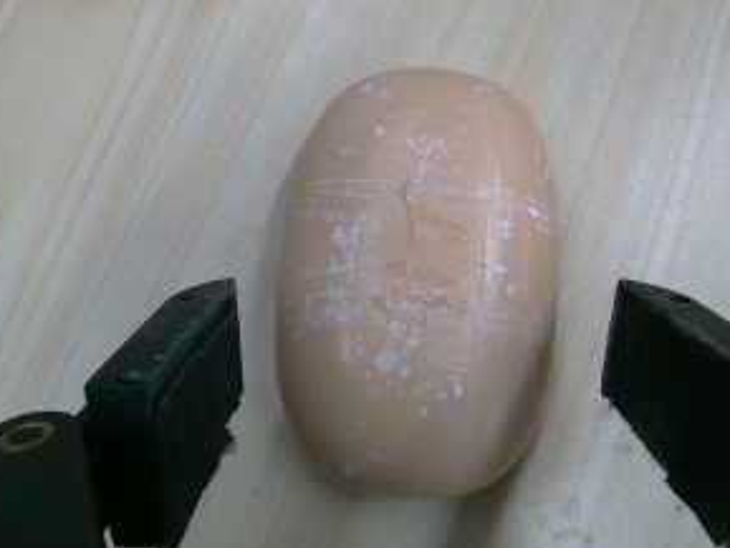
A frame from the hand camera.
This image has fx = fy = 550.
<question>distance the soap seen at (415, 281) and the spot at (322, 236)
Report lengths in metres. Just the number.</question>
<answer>0.021</answer>
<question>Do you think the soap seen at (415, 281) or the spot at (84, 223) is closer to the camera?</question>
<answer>soap seen at (415, 281)</answer>
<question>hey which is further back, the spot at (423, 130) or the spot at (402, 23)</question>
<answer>spot at (402, 23)</answer>
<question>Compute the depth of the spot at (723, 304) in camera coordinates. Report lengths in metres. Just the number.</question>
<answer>0.129</answer>
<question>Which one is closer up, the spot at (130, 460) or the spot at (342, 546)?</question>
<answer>spot at (130, 460)</answer>
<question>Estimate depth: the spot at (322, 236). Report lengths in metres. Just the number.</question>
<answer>0.110</answer>
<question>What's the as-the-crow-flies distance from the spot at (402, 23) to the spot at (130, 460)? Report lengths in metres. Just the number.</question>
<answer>0.125</answer>
